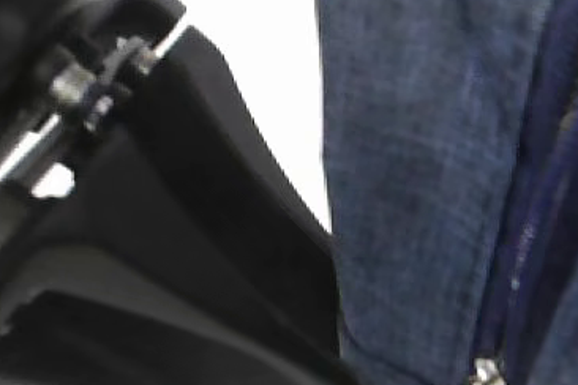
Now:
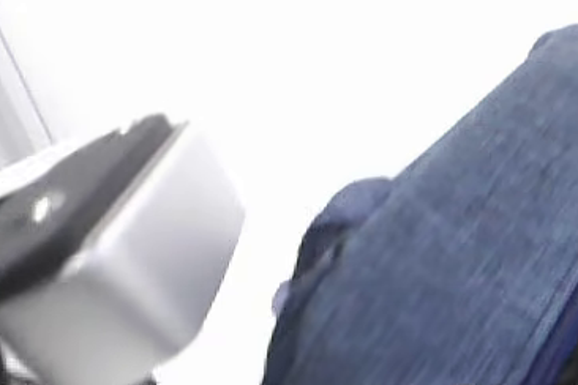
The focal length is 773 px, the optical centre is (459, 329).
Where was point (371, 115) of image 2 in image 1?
out of view
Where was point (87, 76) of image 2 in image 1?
out of view
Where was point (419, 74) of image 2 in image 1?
out of view
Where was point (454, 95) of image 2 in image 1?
out of view
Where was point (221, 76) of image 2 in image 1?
out of view
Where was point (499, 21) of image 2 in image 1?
out of view
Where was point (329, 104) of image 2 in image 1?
out of view
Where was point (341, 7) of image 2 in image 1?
out of view
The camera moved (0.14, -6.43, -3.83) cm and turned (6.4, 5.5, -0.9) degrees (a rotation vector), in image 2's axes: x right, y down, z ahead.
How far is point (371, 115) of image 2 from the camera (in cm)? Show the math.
In image 1: out of view, so can't triangulate
Depth by eye ≈ 64.4 cm
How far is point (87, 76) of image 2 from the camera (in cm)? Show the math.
In image 1: out of view, so can't triangulate
Depth by eye ≈ 82.9 cm
